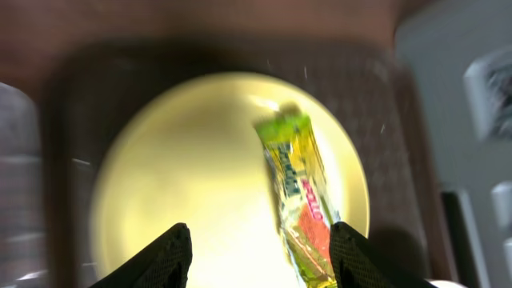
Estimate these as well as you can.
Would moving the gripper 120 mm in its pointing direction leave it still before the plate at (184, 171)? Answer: No.
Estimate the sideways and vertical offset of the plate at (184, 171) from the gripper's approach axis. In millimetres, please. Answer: left by 50, then down by 23
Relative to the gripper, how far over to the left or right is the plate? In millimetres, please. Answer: left by 50
